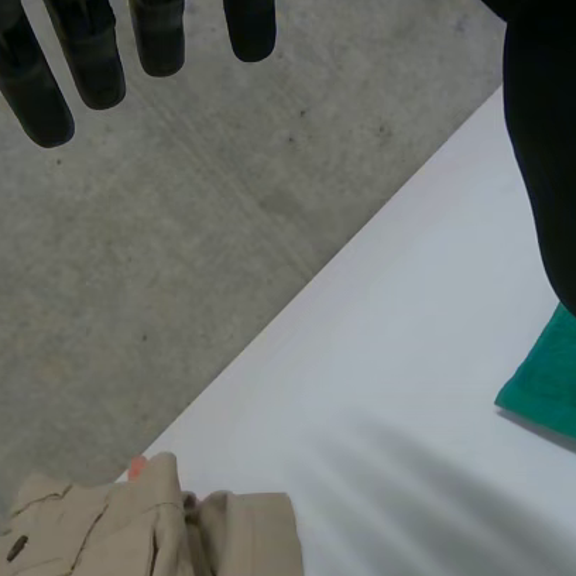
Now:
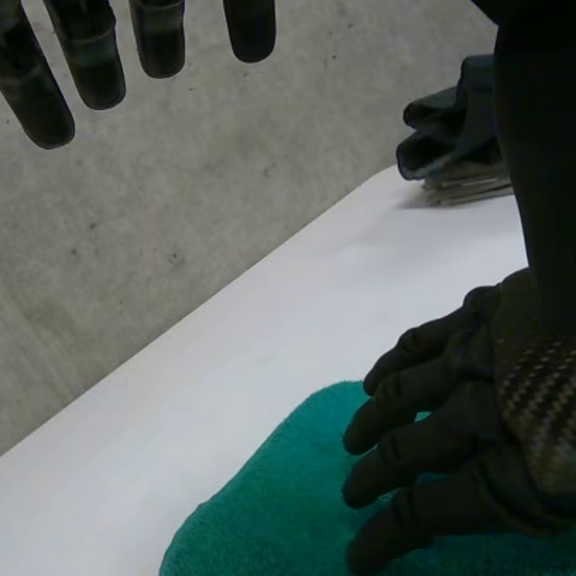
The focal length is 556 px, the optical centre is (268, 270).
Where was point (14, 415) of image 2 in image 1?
[268, 293]
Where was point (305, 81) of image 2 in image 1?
out of view
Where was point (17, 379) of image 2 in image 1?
[264, 261]
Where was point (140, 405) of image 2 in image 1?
[385, 261]
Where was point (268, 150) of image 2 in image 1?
[458, 2]
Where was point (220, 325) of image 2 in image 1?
[444, 181]
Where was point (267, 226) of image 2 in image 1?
[469, 83]
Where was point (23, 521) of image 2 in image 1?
[308, 361]
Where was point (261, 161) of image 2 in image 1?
[453, 16]
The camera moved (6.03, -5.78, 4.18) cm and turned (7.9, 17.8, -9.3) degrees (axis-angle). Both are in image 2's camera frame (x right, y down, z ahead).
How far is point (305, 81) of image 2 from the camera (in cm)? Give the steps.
Same point in image 1: out of view, so can't triangulate
Estimated depth ≈ 89.1 cm
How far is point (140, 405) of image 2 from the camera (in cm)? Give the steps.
Same point in image 1: (385, 261)
Lens distortion: small
Without the rotation = (385, 261) rotated by (-7.9, -17.8, 9.3) degrees = (205, 343)
Parallax in x = 205 - 140 = 65 px
Pixels from centre = 205 - 268 = -63 px
Depth = (focal length × move right - pixels from centre × move ahead) / parallax = (556 × 6.03 - (-63) × 4.18) / 65 = (3352.68 - (-263.34)) / 65 = 3616.02 / 65 = 55.6 cm
